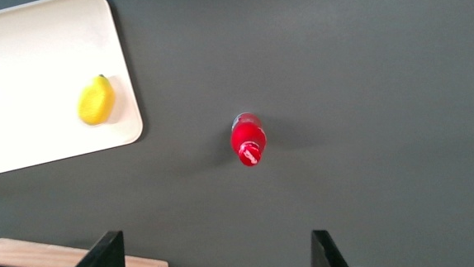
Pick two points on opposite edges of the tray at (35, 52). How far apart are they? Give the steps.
Physical size ≈ 27.0 cm
Opposite edges: (21, 6), (56, 159)
Apparent size = √((56 - 21)² + (159 - 6)²) = 157 px
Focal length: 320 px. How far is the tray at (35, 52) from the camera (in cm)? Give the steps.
Distance = focal length · physical size / apparent size = 320 · 27.0 / 157 = 55.0 cm
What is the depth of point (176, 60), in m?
0.55
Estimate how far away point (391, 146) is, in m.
0.58
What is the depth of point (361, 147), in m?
0.58
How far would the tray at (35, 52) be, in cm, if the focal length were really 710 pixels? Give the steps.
Distance = focal length · physical size / apparent size = 710 · 27.0 / 157 = 122.1 cm
